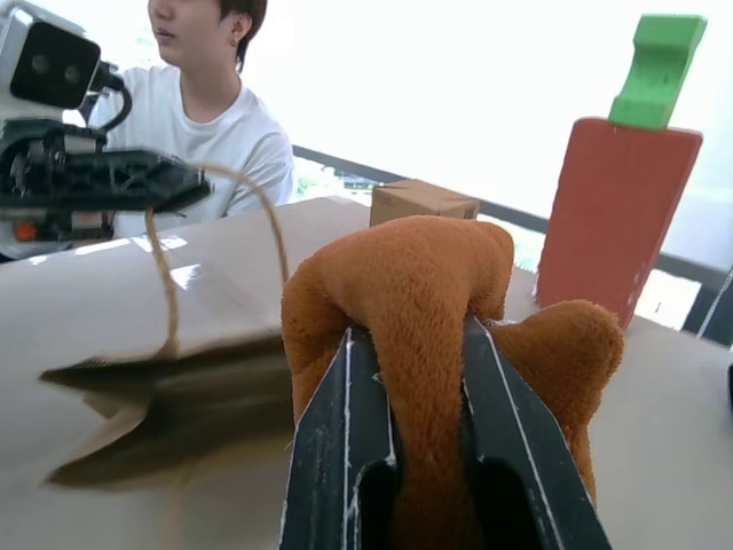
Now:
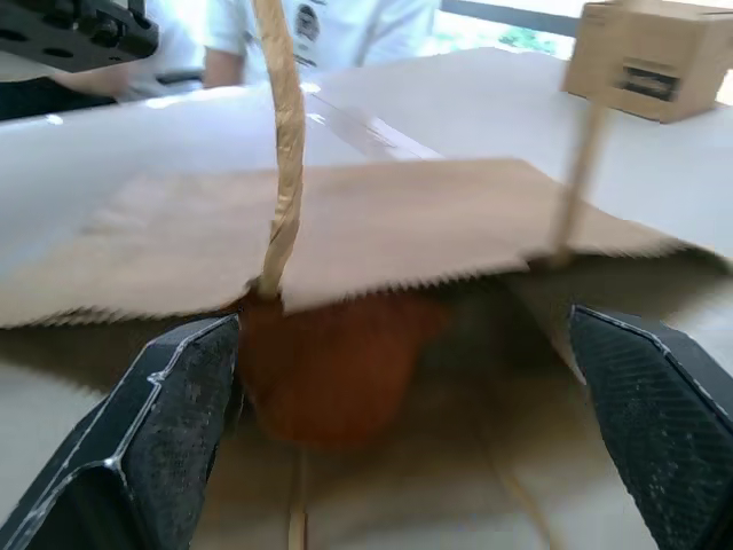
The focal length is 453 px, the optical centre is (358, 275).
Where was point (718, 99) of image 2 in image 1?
hidden
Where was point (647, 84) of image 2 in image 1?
hidden
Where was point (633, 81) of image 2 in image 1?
hidden
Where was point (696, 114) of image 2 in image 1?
hidden
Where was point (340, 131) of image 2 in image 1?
[203, 288]
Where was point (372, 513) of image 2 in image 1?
out of view
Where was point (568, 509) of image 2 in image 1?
out of view
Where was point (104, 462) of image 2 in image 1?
on the gripper
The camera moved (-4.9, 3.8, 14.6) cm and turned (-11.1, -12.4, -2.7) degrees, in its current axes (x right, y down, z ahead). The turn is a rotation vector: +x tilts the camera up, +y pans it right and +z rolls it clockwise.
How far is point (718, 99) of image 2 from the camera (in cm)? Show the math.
Match in image 1: hidden, so can't triangulate
Depth ~ 46.8 cm
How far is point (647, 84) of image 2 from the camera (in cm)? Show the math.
Match in image 1: hidden, so can't triangulate
Depth ~ 45.9 cm
